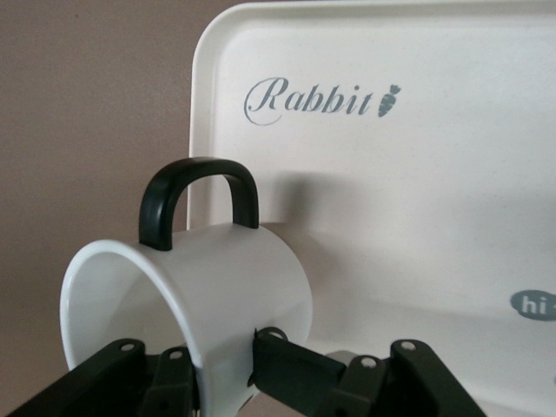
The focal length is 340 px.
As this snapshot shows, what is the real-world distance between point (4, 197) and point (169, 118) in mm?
179

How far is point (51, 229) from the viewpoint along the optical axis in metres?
0.271

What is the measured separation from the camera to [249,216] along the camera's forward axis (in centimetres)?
16.7

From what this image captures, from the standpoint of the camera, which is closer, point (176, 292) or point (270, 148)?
point (176, 292)

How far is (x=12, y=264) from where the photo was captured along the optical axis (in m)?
0.294

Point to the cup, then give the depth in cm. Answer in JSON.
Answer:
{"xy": [234, 286], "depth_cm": 13.1}

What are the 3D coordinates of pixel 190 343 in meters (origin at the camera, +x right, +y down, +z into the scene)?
(-0.029, 0.042, 0.107)

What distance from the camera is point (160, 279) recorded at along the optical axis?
4.45 inches

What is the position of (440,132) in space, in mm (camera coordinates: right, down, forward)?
(82, -41, 170)

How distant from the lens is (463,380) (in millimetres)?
188

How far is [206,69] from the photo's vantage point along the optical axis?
20.3cm

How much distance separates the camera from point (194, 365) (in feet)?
0.354

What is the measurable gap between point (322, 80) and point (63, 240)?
23.5 cm

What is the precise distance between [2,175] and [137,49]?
0.169 meters

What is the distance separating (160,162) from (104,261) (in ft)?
0.328

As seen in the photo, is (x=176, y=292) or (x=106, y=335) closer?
(x=176, y=292)

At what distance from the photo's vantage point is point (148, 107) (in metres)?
0.223
